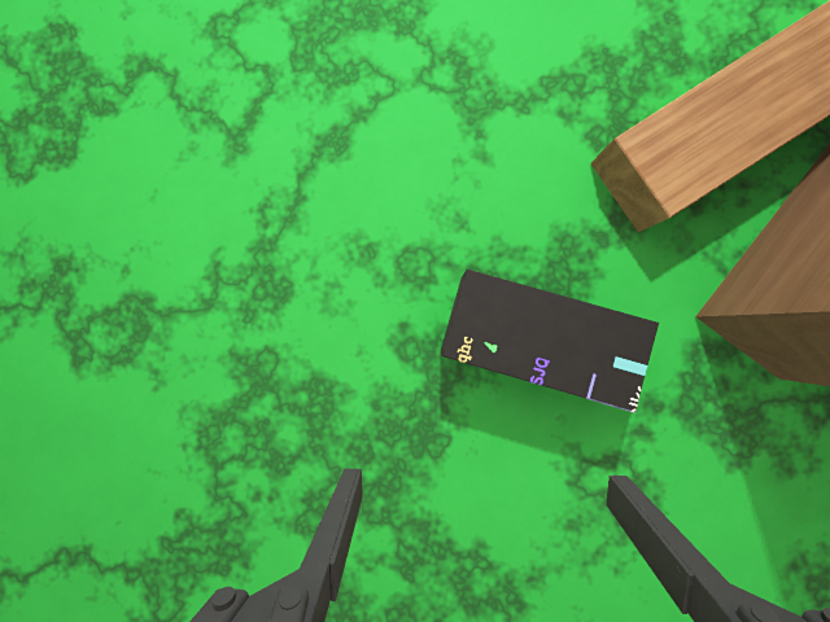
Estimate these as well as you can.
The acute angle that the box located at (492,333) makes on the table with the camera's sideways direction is 16 deg.
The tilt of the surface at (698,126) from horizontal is 0 deg.
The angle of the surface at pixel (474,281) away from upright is 90 deg.
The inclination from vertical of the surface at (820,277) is 0 deg.
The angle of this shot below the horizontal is 87 deg.
